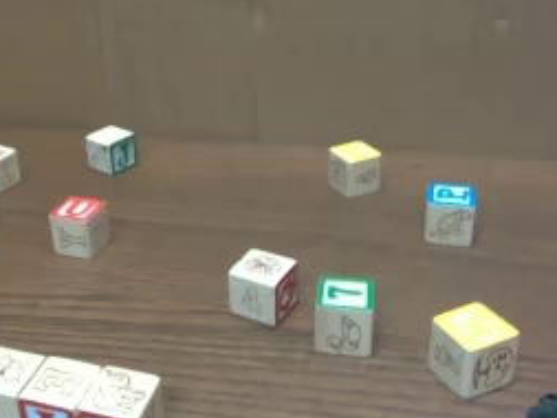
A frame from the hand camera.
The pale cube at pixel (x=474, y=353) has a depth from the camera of 33.3 cm.
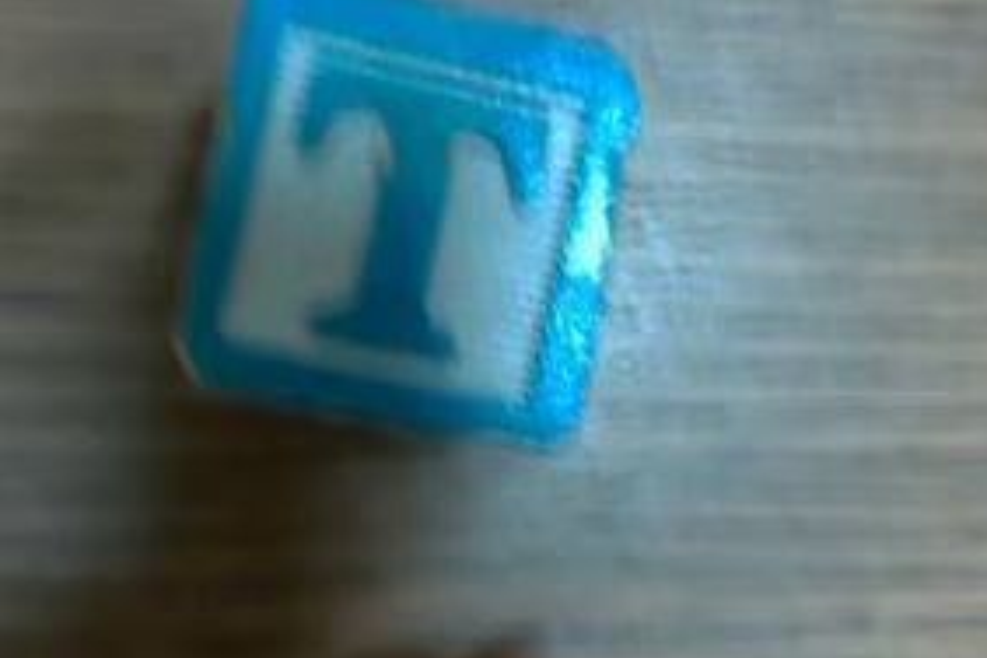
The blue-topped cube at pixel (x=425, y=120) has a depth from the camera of 8.2 cm.
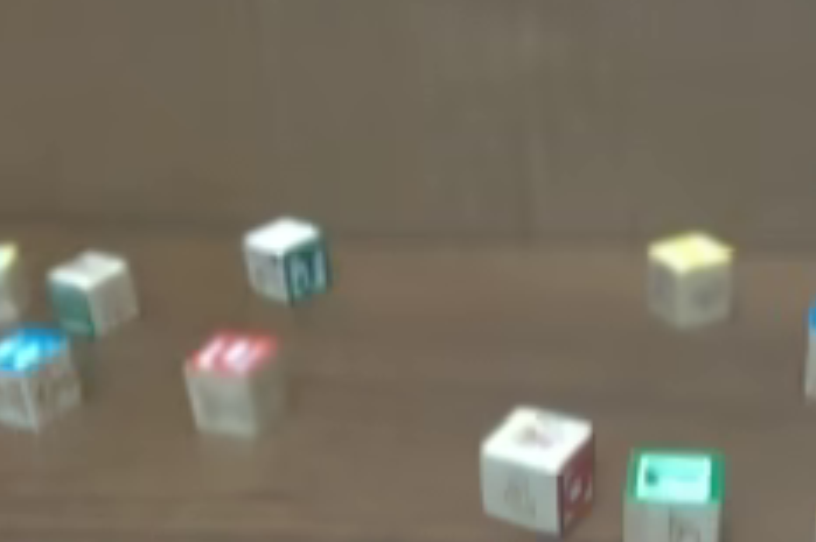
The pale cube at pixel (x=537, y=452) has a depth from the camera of 38.8 cm.
